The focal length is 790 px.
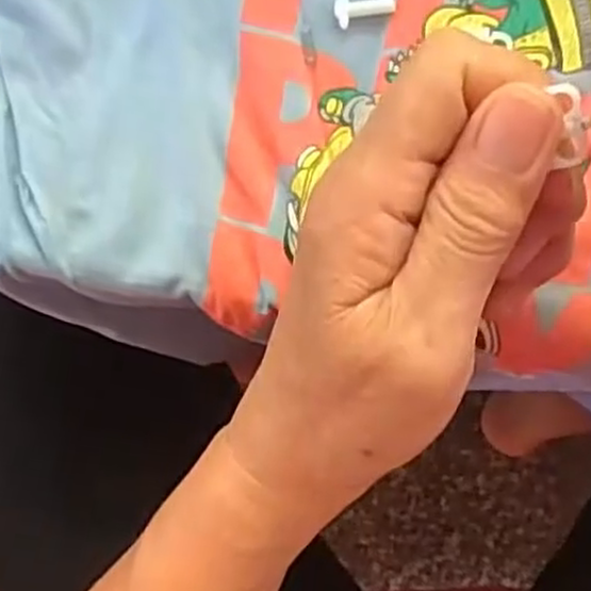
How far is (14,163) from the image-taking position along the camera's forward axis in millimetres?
268

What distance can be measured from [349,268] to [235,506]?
8.0 centimetres

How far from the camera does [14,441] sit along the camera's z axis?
372 millimetres

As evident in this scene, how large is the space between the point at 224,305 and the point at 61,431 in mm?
151

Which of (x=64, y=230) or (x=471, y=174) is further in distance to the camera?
(x=64, y=230)

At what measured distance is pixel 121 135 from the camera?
268 mm

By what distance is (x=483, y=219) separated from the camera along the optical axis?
177 millimetres

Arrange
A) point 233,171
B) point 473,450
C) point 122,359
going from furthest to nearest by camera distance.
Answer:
point 473,450 → point 122,359 → point 233,171

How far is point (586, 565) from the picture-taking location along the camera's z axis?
1.282 ft

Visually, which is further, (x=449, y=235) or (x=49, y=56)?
(x=49, y=56)

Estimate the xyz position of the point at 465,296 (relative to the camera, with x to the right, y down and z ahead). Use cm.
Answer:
(3.9, 0.0, 17.9)

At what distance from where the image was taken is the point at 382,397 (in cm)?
18.6

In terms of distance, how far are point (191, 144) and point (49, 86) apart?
0.053 metres

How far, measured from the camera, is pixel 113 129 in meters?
0.268

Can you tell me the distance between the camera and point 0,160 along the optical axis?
0.267m

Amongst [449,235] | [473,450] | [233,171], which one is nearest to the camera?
[449,235]

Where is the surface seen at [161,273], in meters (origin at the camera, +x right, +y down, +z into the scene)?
(-0.044, -0.007, 0.264)

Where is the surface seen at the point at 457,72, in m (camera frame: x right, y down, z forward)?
(0.036, -0.049, 0.176)

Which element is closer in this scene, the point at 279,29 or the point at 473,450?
the point at 279,29

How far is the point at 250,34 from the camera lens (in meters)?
0.262

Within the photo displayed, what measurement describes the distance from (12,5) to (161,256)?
9.8 cm

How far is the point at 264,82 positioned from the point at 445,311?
11.9 cm

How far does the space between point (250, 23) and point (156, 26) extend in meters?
0.032
